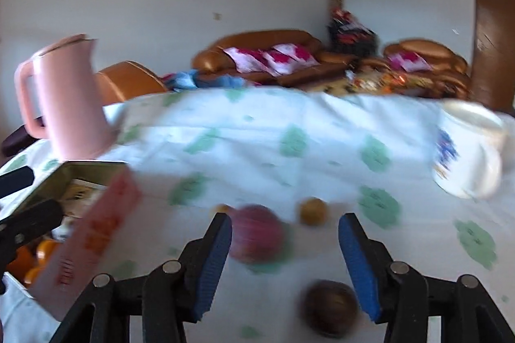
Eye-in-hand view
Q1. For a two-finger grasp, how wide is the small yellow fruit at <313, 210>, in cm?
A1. 2.8 centimetres

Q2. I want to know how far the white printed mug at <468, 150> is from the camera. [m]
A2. 0.220 metres

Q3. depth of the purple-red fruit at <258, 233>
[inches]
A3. 6.9 inches

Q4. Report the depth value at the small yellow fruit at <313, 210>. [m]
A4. 0.227 metres

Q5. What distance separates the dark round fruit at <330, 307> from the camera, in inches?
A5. 5.3 inches

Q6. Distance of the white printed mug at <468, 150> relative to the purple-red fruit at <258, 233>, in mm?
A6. 234 millimetres

